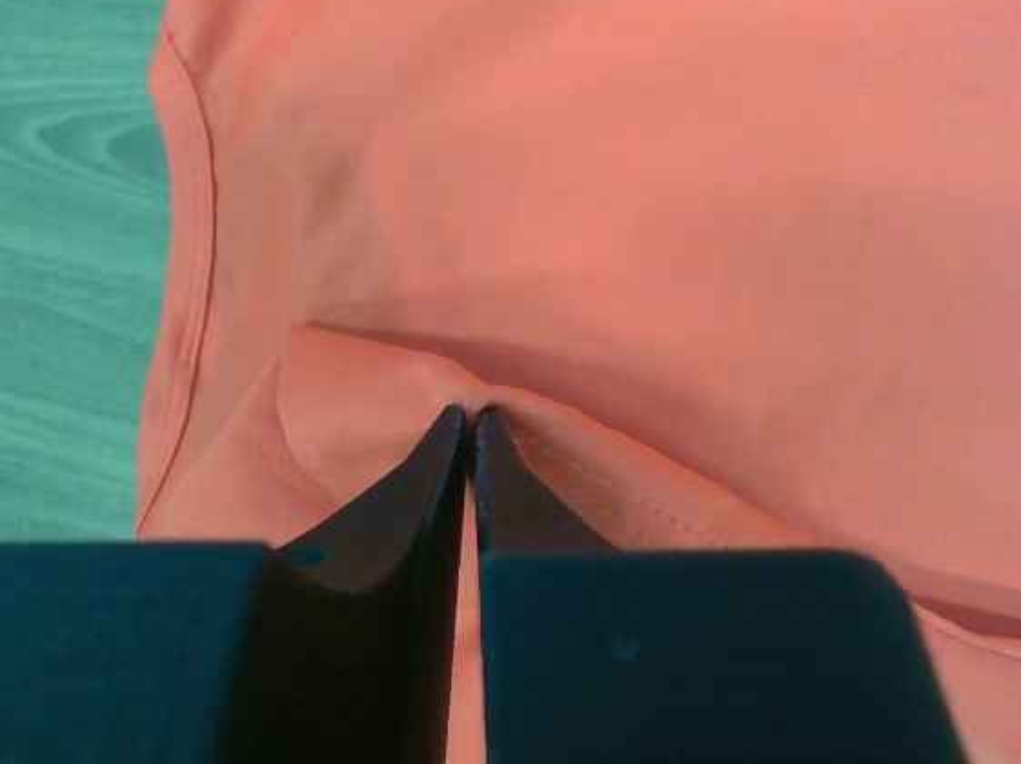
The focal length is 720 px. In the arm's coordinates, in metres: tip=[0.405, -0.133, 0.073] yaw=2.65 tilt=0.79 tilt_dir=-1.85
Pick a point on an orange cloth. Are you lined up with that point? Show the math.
Orange cloth: pixel (696, 180)
Going straight down, the gripper lands at: (519, 382)
Gap right in the image ≈ 0.048 m
Gap up in the image ≈ 0.055 m
Image right, in the arm's axes = (cos(yaw), sin(yaw)) = (cos(2.65), sin(2.65)) = (-0.882, 0.472)
Image up, in the arm's axes = (-sin(yaw), cos(yaw)) = (-0.472, -0.882)
Move = gap right * image right + gap up * image up = 0.048 * (-0.882, 0.472) + 0.055 * (-0.472, -0.882) = (-0.068, -0.026) m
Target = tip + move = (0.405, -0.133) + (-0.068, -0.026) = (0.337, -0.159) m
Distance to move = sqrt((-0.068)^2 + (-0.026)^2) = 0.073 m
Lined up (within 0.02 m)? 0.073 >= 0.02, so no
